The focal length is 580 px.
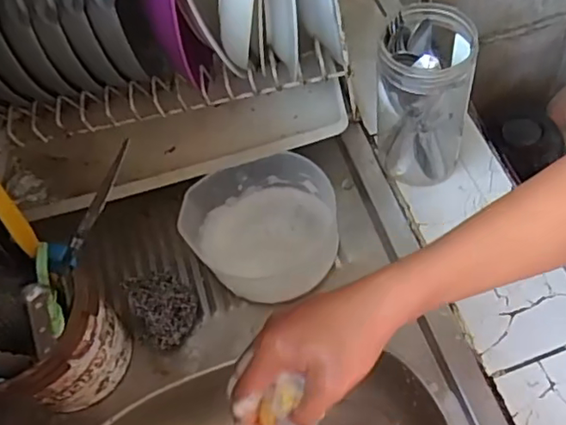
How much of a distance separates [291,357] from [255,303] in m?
0.219

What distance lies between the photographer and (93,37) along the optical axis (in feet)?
1.820

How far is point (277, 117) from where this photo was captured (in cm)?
67.8

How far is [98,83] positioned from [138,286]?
0.217 meters

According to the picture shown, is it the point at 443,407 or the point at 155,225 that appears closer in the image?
the point at 443,407

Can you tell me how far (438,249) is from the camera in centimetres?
37.0

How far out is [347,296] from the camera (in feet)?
1.221

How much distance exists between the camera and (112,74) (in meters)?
0.622

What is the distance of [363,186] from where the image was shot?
0.636 metres

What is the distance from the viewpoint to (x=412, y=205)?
1.982 feet

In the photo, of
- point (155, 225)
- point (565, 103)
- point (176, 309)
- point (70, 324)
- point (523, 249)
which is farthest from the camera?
point (565, 103)

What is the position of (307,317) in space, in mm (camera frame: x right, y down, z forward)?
(17, 68, 370)

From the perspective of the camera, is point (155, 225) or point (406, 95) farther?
point (155, 225)

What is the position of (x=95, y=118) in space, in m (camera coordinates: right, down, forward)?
(-0.211, -0.108, 0.708)

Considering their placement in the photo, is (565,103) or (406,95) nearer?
(406,95)

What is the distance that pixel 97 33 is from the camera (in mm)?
552

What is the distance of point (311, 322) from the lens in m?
0.368

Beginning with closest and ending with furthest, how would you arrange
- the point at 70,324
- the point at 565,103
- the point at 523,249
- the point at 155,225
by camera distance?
1. the point at 523,249
2. the point at 70,324
3. the point at 155,225
4. the point at 565,103

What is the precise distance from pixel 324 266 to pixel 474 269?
246 millimetres

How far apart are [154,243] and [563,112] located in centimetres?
69.5

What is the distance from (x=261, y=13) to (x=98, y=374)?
374mm

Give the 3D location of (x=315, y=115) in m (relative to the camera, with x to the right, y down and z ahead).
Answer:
(0.040, -0.108, 0.656)

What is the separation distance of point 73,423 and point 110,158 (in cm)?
28.8
